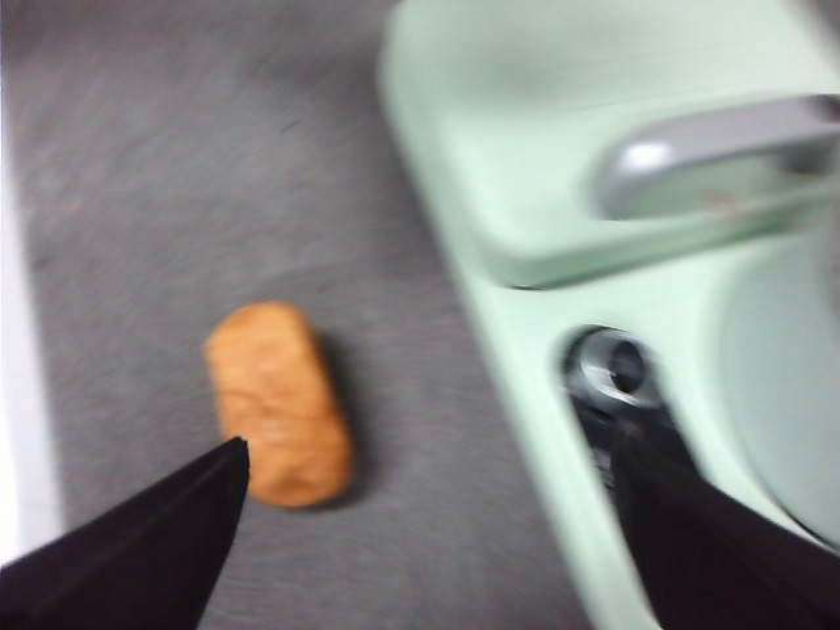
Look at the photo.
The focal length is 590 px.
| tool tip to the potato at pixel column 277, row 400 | 6.1 inches |
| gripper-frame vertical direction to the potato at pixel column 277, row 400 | down |
